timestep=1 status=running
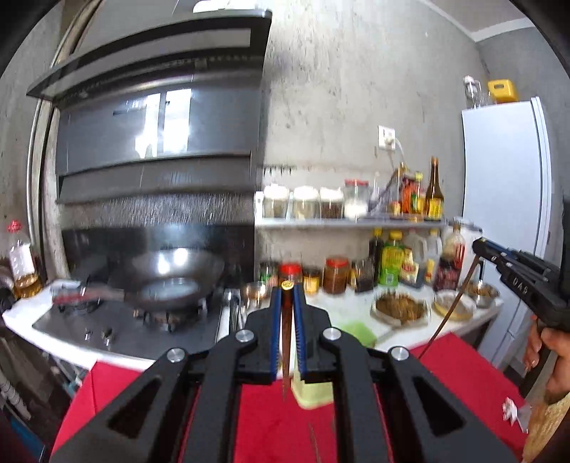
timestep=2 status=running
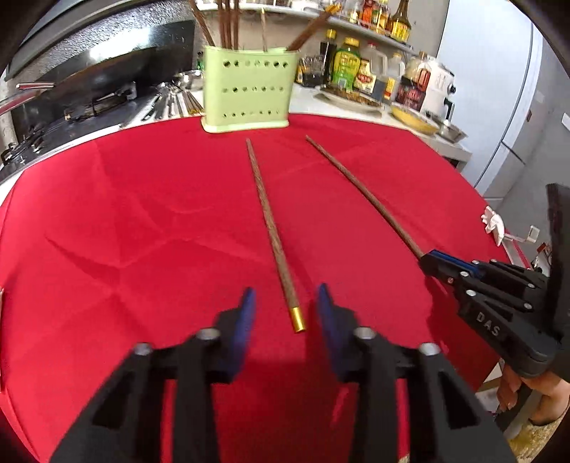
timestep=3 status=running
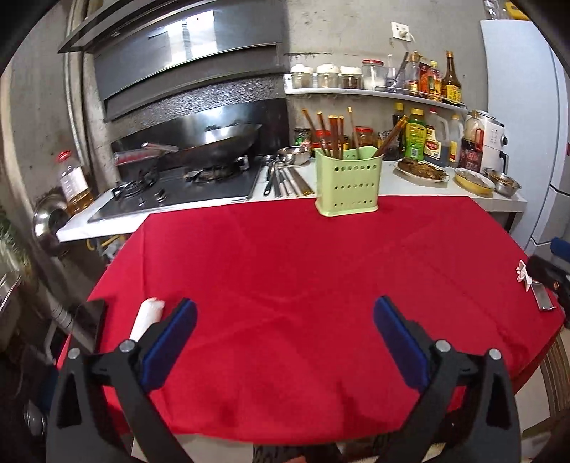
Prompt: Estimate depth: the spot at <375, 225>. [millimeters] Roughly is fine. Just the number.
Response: 433

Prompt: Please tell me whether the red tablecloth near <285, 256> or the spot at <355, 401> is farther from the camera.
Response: red tablecloth near <285, 256>

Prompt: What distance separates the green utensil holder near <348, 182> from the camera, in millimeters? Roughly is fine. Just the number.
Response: 430

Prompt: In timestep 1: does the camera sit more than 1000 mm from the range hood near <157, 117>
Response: Nope.

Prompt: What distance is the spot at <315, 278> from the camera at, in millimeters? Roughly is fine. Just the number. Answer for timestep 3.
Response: 334

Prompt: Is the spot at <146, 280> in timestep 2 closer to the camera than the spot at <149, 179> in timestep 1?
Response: Yep.

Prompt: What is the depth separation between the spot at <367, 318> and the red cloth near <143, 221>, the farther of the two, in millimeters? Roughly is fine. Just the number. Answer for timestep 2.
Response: 27

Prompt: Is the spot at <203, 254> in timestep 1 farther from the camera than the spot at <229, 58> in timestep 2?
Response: Yep.

